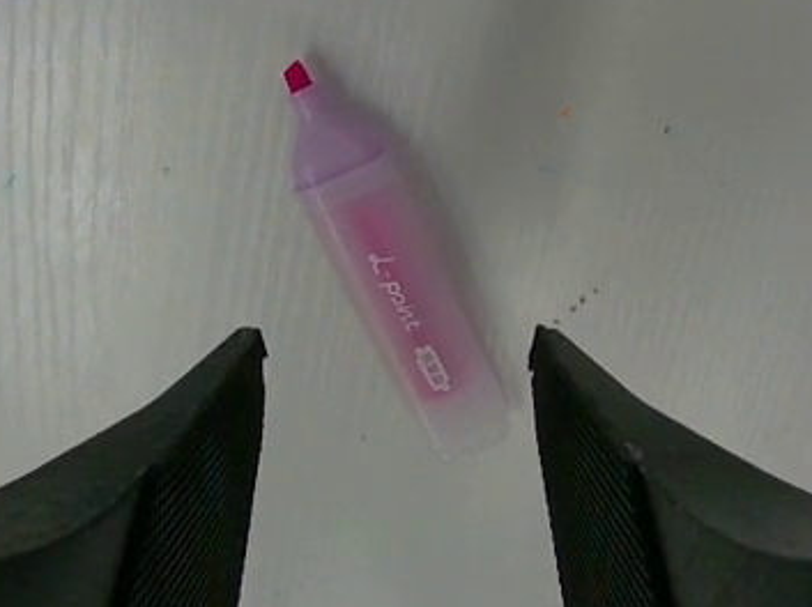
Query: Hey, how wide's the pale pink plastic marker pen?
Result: Around 2.2 centimeters
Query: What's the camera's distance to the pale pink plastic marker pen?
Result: Around 20.2 centimeters
